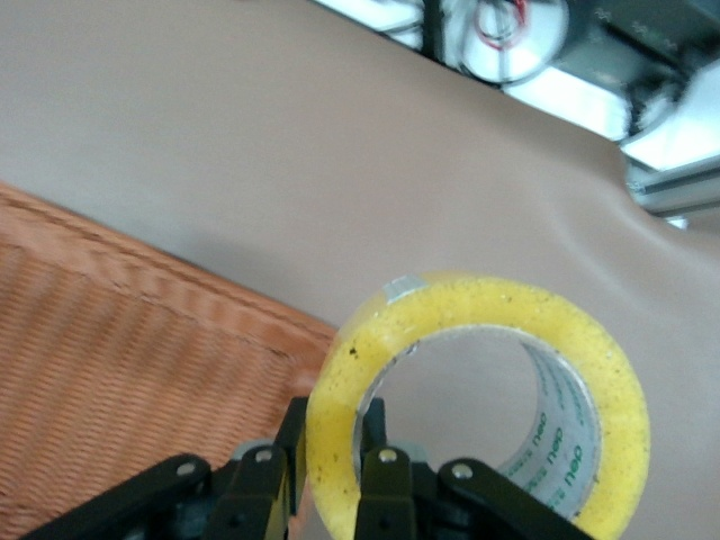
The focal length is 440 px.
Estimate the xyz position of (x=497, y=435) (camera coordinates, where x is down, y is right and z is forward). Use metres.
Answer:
(0.152, 0.127, 0.409)

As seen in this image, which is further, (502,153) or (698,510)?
(698,510)

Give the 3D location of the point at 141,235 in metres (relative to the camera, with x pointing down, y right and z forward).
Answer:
(-0.031, -0.178, 0.347)

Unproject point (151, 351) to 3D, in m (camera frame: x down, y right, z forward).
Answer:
(0.060, -0.166, 0.340)

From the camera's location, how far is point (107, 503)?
9.7 cm

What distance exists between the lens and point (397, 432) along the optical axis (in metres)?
0.389

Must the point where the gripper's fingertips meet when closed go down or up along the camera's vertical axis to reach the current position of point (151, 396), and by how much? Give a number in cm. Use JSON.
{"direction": "down", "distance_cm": 3.3}

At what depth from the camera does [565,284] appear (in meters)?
0.431

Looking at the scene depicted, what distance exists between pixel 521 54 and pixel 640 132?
152 millimetres

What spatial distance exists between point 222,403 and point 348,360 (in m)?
0.249

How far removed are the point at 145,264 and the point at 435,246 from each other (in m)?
0.241

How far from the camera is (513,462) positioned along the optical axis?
0.190 m

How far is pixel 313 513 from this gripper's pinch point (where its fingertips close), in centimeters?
25.3

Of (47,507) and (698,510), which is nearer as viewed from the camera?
(47,507)

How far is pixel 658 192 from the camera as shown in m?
0.437

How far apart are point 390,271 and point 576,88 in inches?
10.83

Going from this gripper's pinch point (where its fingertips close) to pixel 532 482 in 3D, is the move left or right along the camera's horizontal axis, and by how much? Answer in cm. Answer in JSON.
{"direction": "right", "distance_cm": 7.7}

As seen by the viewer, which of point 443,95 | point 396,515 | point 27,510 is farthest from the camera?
point 443,95

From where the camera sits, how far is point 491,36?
16.66 inches

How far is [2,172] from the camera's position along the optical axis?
0.327 metres

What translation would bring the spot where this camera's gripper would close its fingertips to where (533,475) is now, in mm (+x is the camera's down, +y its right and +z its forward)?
(17, 78, 7)

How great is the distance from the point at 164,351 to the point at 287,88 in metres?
0.243

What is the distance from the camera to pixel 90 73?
34.4cm

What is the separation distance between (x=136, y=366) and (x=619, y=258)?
0.461 meters

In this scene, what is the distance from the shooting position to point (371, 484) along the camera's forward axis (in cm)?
11.1

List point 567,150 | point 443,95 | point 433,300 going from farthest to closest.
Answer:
point 567,150
point 443,95
point 433,300

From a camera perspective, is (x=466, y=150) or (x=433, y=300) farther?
(x=466, y=150)
